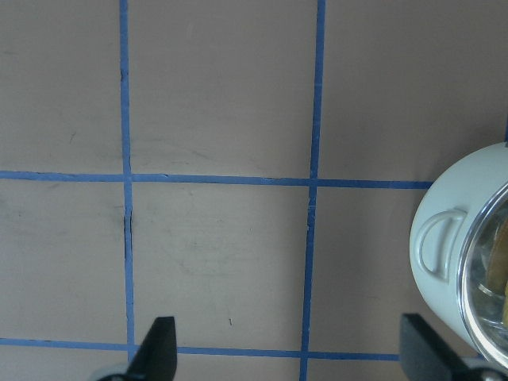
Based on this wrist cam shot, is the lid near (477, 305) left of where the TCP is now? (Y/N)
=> N.
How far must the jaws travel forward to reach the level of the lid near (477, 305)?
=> 7.4in.
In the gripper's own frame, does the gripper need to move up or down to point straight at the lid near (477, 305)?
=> Down.
